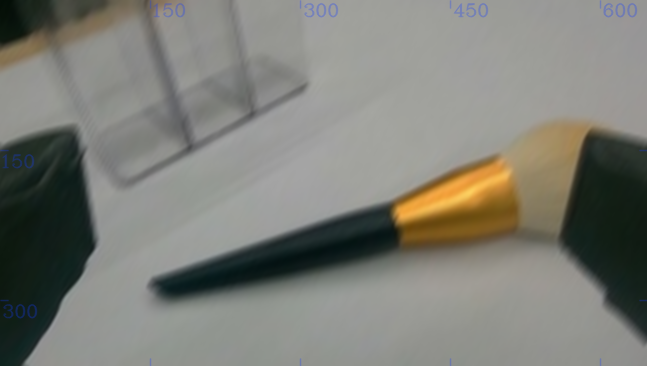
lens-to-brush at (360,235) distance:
197 millimeters.
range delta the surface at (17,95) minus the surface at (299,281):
137 millimeters.
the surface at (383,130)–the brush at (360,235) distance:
86 millimeters.
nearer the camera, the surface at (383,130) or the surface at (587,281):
The surface at (587,281).
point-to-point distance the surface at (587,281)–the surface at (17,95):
351 millimeters.
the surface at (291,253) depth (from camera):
198 millimeters.
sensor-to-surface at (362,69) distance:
316 millimeters.
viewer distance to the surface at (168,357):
180 millimeters.
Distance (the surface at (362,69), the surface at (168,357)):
205 millimeters.
